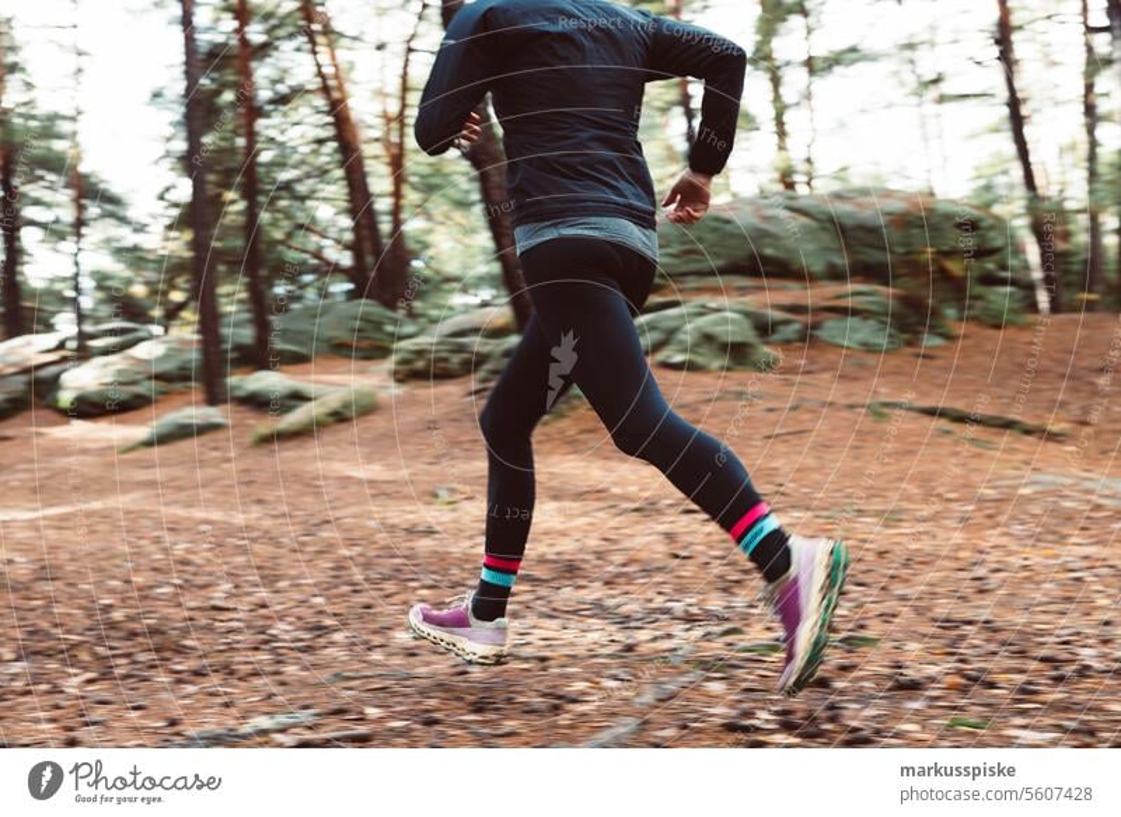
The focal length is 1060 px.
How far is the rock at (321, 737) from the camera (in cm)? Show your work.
Endpoints: (279, 744), (373, 734)
Real size ≈ 23.8 cm
Size in the image = √((373 - 279)² + (744 - 734)²) = 95 px
Distance from the camera = focal length · real size / size in the image = 1060 · 23.8 / 95 = 265.6 cm
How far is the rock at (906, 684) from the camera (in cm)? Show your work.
Endpoints: (891, 682), (928, 684)
Real size ≈ 10.2 cm
Size in the image = √((928 - 891)² + (684 - 682)²) = 37 px
Distance from the camera = focal length · real size / size in the image = 1060 · 10.2 / 37 = 292.2 cm
